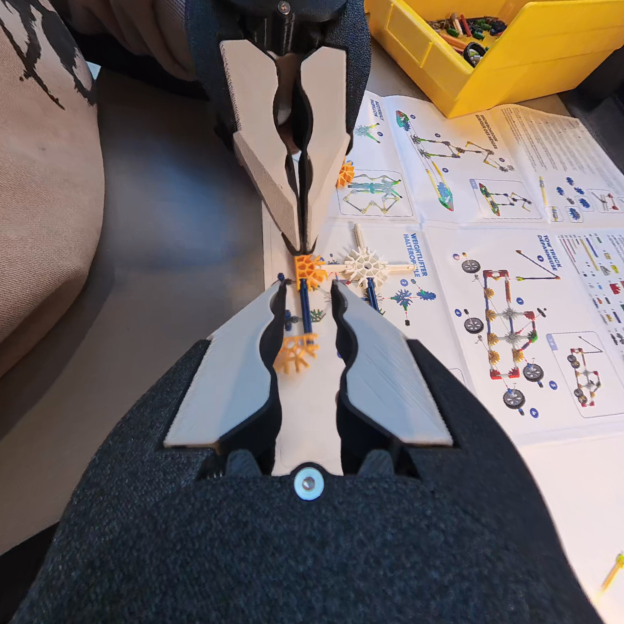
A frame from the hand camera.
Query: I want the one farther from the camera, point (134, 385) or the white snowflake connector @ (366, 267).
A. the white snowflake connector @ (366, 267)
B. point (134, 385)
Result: A
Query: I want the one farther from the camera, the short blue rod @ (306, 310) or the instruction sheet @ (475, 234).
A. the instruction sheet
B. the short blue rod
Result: A
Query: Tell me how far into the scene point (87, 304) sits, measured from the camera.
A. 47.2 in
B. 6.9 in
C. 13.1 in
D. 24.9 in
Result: B
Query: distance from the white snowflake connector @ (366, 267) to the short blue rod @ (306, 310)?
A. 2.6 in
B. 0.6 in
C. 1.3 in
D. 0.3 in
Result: A
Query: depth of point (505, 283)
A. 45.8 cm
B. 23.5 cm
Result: B
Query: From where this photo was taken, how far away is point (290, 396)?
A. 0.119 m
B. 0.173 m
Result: B
